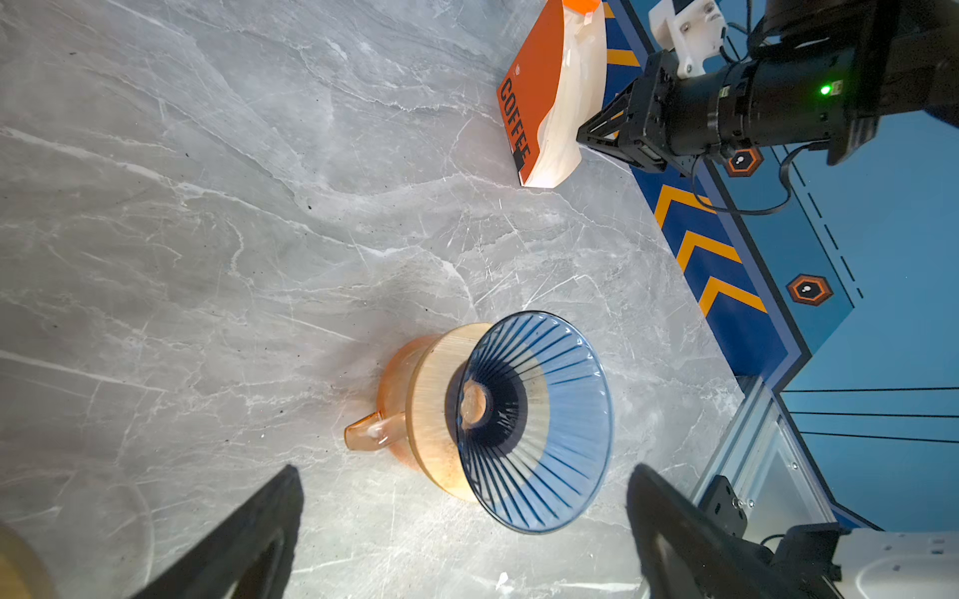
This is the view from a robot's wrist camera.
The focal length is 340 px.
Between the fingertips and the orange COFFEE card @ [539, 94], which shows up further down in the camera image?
the fingertips
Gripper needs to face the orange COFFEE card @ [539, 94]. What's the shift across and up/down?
right 0.080m, up 0.104m
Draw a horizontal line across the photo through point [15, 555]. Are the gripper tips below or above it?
above
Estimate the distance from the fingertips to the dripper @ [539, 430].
approximately 0.126m
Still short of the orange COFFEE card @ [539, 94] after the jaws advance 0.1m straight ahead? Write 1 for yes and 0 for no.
1
